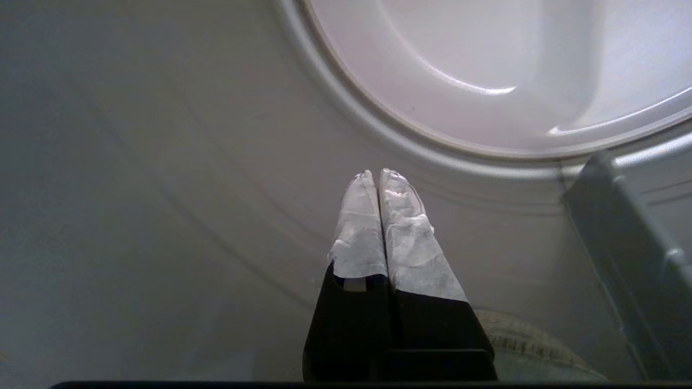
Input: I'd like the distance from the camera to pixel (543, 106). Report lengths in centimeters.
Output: Maybe 46.3 centimeters.
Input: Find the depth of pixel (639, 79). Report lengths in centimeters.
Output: That's 41.7 centimeters.
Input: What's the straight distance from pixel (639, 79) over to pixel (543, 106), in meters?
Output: 0.104 meters
